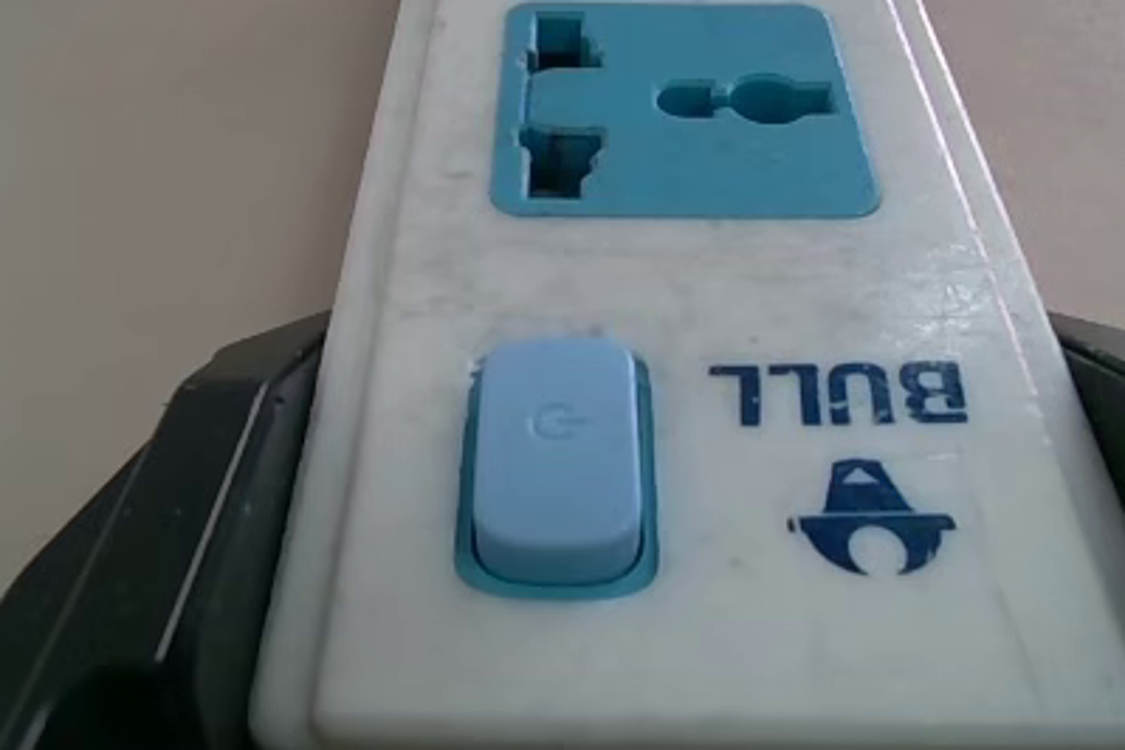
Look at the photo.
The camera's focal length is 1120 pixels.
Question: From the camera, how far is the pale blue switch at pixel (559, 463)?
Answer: Approximately 7.1 centimeters

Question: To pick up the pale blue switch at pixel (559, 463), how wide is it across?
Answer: Approximately 1.1 centimeters

